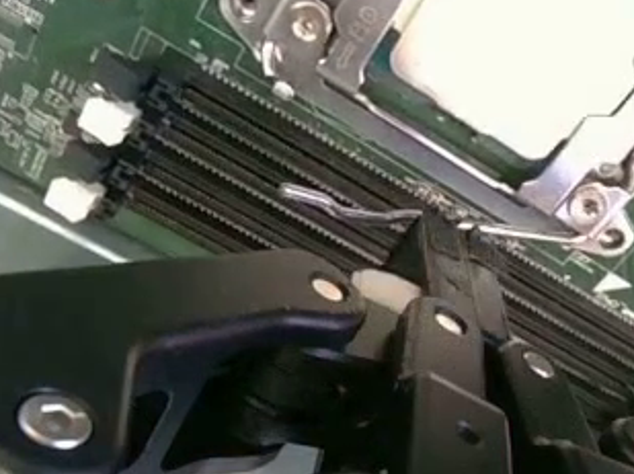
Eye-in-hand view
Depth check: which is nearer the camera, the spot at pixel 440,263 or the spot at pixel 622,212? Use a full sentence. Between the spot at pixel 440,263 and the spot at pixel 622,212, the one that comes first in depth is the spot at pixel 440,263.
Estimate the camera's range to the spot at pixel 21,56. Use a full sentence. From the lens, the spot at pixel 21,56 is about 0.177 m away.
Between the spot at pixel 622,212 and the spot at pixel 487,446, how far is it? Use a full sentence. The estimated distance from the spot at pixel 622,212 to the spot at pixel 487,446 is 0.104 m.
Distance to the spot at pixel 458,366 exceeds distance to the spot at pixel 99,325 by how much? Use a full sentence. Relative to the spot at pixel 99,325, the spot at pixel 458,366 is further back by 0.023 m.
